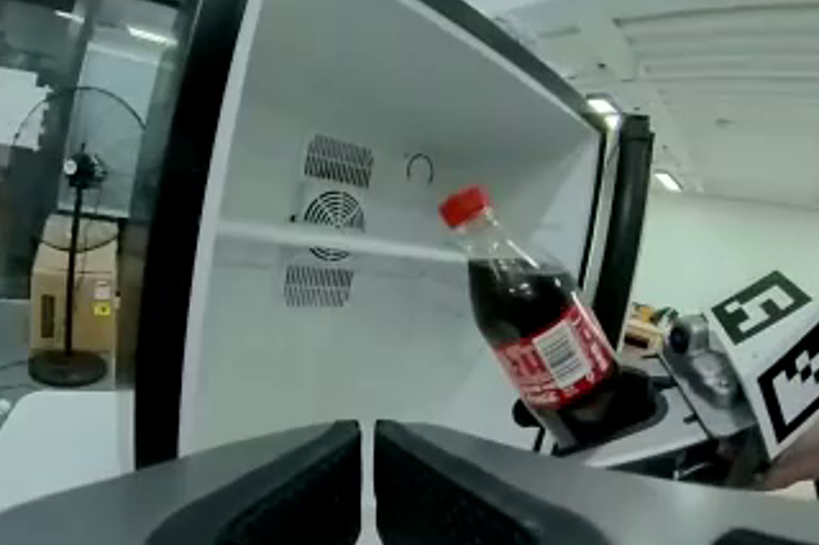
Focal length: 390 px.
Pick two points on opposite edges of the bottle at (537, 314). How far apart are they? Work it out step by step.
True size ≈ 5.8 cm
Edges: (489, 346), (577, 288)
Apparent size = √((577 − 489)² + (346 − 288)²) = 105 px
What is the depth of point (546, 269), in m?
0.20
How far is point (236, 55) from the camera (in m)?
0.16
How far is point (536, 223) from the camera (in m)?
0.42
